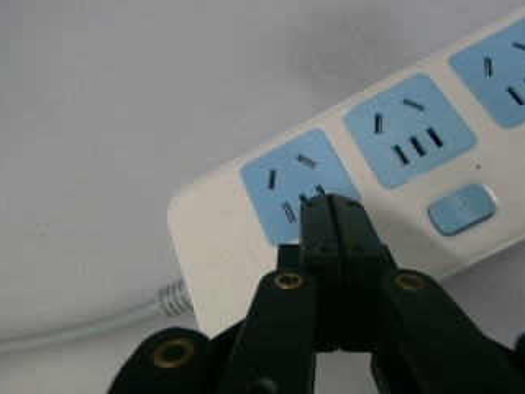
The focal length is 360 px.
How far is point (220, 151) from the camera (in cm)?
17.1
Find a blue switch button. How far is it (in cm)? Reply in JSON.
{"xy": [461, 209], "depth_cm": 10.8}
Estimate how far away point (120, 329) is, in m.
0.156
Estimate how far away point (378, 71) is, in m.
0.164
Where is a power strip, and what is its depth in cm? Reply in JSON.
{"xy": [481, 146], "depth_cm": 11.4}
